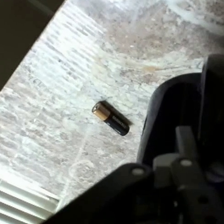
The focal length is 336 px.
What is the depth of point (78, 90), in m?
0.362
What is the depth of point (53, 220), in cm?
9.6
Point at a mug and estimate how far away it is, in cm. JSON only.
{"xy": [156, 124], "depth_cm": 21.3}
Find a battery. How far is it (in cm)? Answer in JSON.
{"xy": [111, 119], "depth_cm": 37.1}
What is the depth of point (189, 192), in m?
0.101
